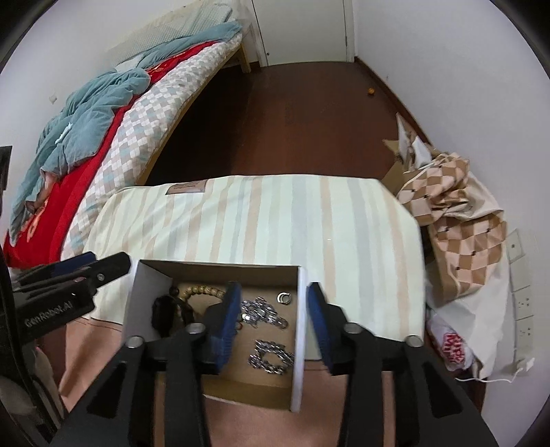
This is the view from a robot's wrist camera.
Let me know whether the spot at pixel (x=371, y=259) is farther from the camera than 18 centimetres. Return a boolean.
True
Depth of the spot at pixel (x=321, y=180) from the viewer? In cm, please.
28.7 centimetres.
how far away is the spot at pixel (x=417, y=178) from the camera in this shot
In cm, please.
49.8 centimetres.
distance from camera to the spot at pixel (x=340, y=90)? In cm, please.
118.9 centimetres.
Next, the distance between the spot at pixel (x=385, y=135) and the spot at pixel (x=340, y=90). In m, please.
0.557 metres.
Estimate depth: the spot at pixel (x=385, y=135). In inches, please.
36.6 inches.
